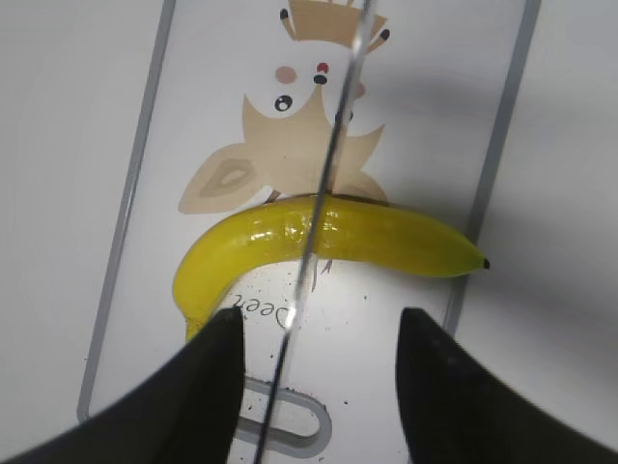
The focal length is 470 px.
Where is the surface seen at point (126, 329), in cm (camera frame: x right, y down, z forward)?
(-11.8, 7.3, 30.7)

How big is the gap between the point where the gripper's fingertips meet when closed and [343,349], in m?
0.17

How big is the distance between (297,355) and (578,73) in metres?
0.23

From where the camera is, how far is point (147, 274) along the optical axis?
304 mm

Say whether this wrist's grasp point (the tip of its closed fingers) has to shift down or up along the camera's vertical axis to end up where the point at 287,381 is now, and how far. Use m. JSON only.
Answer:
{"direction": "down", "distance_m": 0.070}

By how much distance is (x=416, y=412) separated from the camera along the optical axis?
107 mm

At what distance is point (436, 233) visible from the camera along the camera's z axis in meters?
0.25

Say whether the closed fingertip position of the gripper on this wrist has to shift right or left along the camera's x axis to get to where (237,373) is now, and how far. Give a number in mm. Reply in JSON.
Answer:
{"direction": "left", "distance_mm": 21}

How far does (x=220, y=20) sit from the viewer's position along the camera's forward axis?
29.1cm

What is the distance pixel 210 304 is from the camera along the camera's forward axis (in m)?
0.28

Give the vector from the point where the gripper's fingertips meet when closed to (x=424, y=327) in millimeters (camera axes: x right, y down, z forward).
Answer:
(23, -7, -14)

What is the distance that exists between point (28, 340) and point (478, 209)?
0.30 metres

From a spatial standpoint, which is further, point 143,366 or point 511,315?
point 143,366

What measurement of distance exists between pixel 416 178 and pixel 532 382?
0.444 feet

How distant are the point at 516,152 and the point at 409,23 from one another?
0.10 m

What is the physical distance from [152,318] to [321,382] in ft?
0.38

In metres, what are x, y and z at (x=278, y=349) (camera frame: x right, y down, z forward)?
(-0.019, 0.083, 0.293)

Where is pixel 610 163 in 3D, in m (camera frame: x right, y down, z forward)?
(0.168, -0.028, 0.267)

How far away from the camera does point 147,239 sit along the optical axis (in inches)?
11.93

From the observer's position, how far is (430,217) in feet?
0.84

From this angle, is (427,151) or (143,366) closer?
(427,151)

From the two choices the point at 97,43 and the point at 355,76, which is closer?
the point at 355,76

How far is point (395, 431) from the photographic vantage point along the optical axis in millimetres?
284

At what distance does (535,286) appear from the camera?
10.84 inches

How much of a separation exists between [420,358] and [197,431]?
4.8 cm
